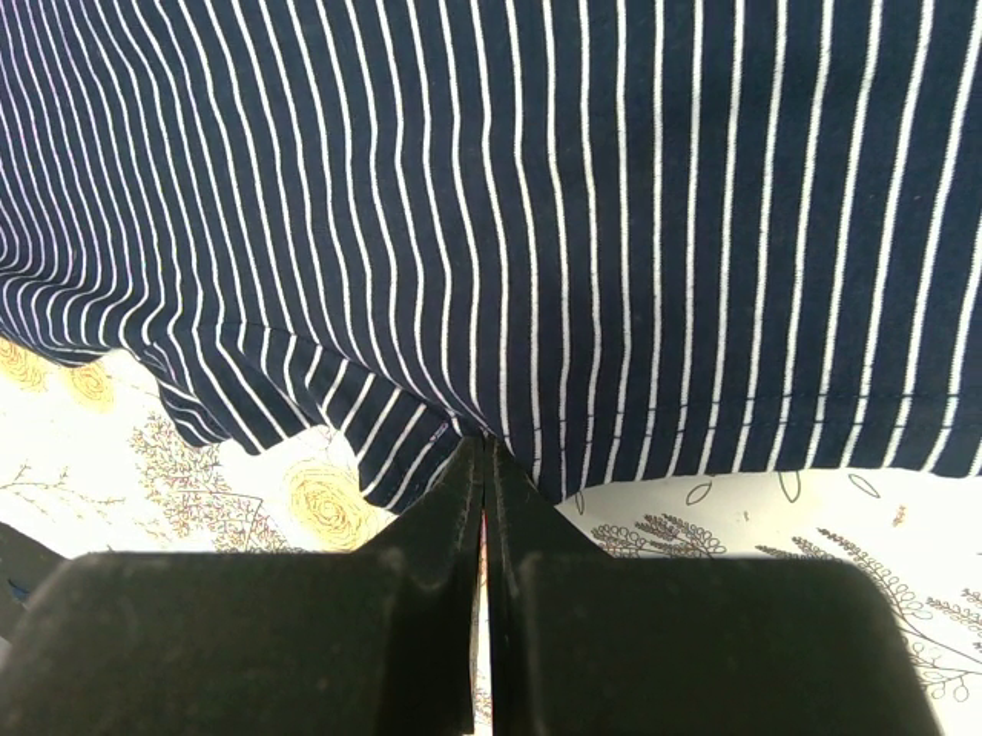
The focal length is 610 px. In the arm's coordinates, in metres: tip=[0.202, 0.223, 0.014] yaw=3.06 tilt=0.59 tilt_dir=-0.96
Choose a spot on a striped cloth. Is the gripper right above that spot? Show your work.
Striped cloth: pixel (625, 238)
Spot straight below the gripper: (488, 448)
Gap right in the picture ≈ 0.030 m
Gap up in the picture ≈ 0.055 m
Picture right, in the arm's axes = (cos(yaw), sin(yaw)) = (cos(3.06), sin(3.06)) = (-0.997, 0.082)
Picture up, in the arm's axes = (-sin(yaw), cos(yaw)) = (-0.082, -0.997)
Move = gap right × picture right + gap up × picture up = 0.030 × (-0.997, 0.082) + 0.055 × (-0.082, -0.997) = (-0.034, -0.052) m
Goal = tip + move = (0.202, 0.223) + (-0.034, -0.052) = (0.168, 0.171) m
Distance to move = √((-0.034)² + (-0.052)²) = 0.062 m
Lined up (within 0.02 m)? 0.062 ≥ 0.02, so no
